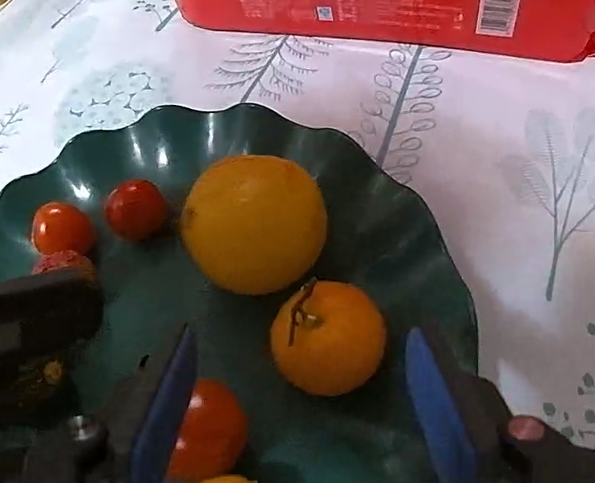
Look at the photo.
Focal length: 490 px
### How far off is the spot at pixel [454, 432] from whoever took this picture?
It's 8.3 cm away.

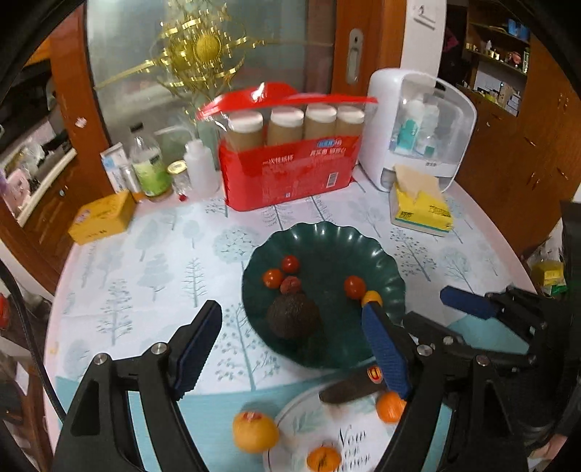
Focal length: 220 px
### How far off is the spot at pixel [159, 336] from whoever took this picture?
It's 27.0 cm away.

